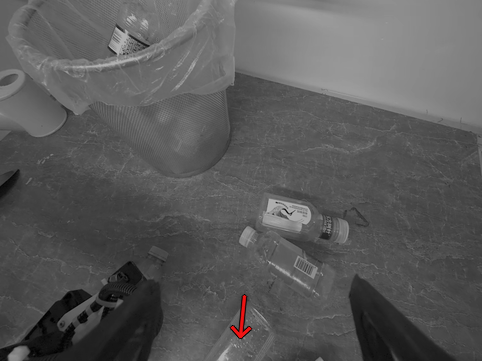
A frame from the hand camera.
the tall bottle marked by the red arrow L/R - left
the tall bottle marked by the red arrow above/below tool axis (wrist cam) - down 23.5 centimetres
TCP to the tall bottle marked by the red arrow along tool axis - 10.5 centimetres
